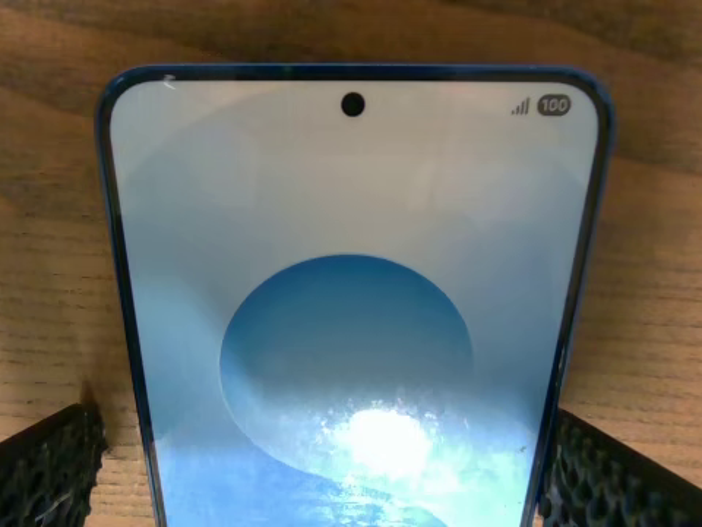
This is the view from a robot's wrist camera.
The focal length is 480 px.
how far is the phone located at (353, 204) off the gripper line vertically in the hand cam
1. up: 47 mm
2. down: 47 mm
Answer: 1. up: 47 mm
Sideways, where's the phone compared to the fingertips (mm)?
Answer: right: 6 mm
